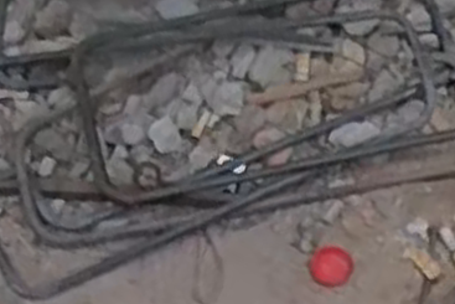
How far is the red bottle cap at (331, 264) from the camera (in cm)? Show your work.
Endpoints: (307, 266), (354, 266)
Physical size: about 3.5 cm
Size in the image = 354 - 307 = 47 px
Focal length: about 960 px
Distance from the camera = focal length * physical size / size in the image = 960 * 3.5 / 47 = 71.5 cm
